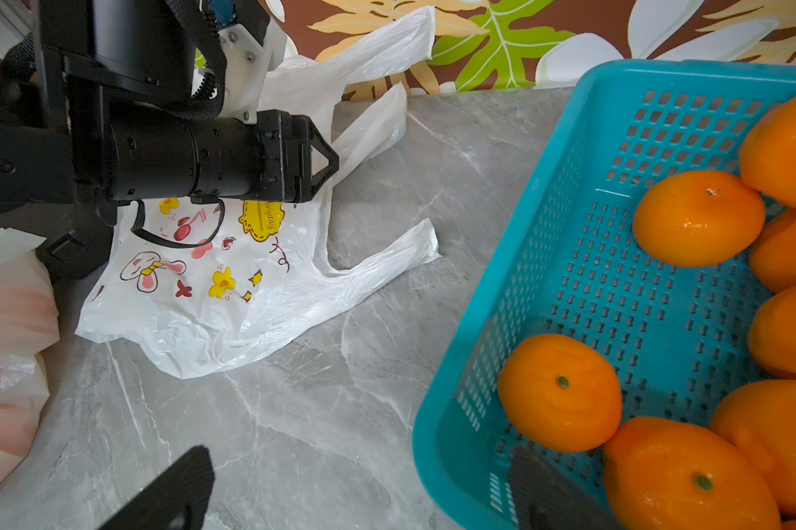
the teal basket at <546, 275> distance (gripper tips) - 26.9 cm
